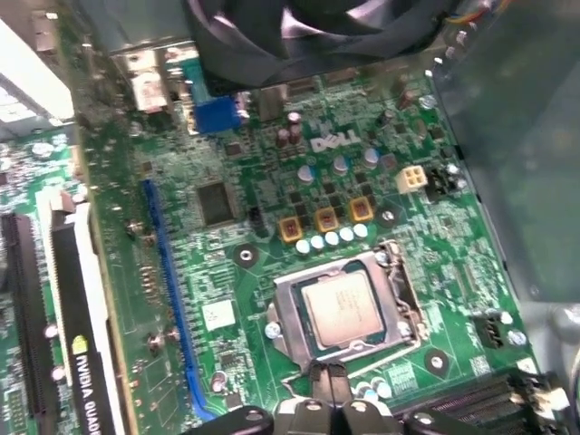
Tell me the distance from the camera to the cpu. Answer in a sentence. From the viewpoint of this photo, the cpu is 16.9 centimeters away.
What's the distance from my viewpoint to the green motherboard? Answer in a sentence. The camera sees the green motherboard at a depth of 17.3 centimeters.
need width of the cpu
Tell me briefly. For the cpu, the width is 3.2 centimeters.
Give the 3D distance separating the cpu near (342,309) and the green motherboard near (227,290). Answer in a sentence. The 3D distance between the cpu and the green motherboard comes to 5.5 centimeters.
